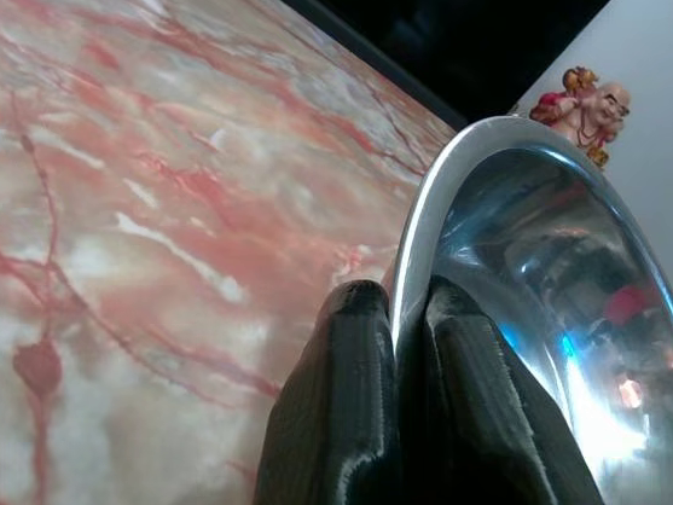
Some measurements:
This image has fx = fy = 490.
The spot at (656, 265) nearer to the lens than the spot at (336, 76)?
[A] Yes
[B] No
=> A
i need the depth for the spot at (184, 92)
[A] 0.372 meters
[B] 0.187 meters
[C] 0.094 meters
[D] 0.047 meters
=> A
What distance is the spot at (313, 90) from the camera at?
[A] 0.565 meters
[B] 0.833 meters
=> A
From where this photo was taken, how far away is the spot at (308, 51)?
[A] 0.270 meters
[B] 0.677 meters
[C] 0.427 meters
=> B
Which is farther away in this picture, the spot at (121, 138) or the spot at (534, 302)?
[A] the spot at (121, 138)
[B] the spot at (534, 302)
=> A
what's the real distance the spot at (308, 51) to the spot at (121, 138)
[A] 0.100 meters
[B] 0.451 meters
[C] 0.212 meters
=> B
